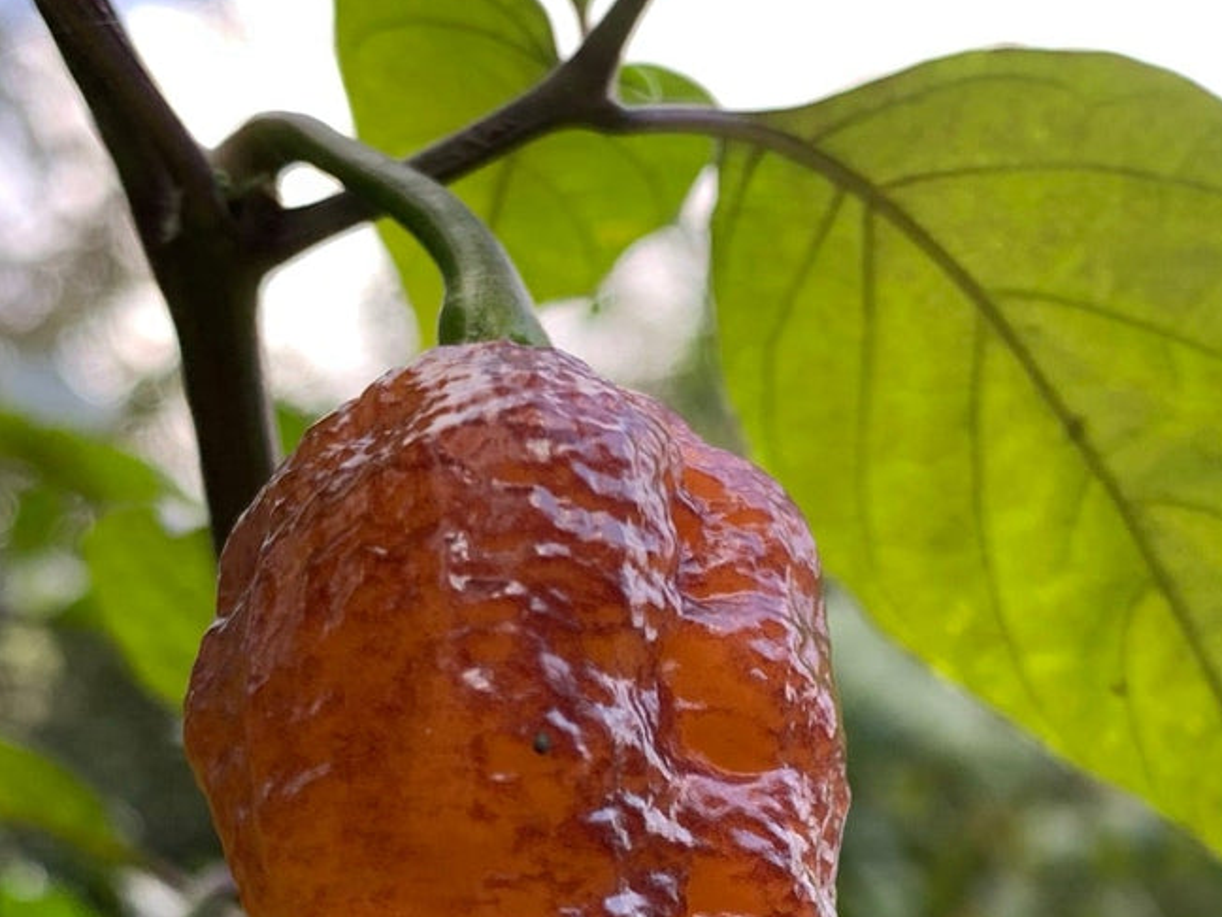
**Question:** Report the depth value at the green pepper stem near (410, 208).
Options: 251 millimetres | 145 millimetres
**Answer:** 145 millimetres

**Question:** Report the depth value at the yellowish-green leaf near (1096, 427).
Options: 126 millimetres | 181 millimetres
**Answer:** 181 millimetres

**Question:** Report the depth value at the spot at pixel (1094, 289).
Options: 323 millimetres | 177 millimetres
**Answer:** 177 millimetres

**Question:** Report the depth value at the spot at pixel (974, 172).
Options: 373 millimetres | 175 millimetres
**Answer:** 175 millimetres

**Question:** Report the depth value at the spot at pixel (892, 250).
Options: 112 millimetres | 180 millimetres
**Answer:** 180 millimetres

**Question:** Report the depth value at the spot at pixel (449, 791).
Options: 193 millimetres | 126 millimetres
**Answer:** 126 millimetres

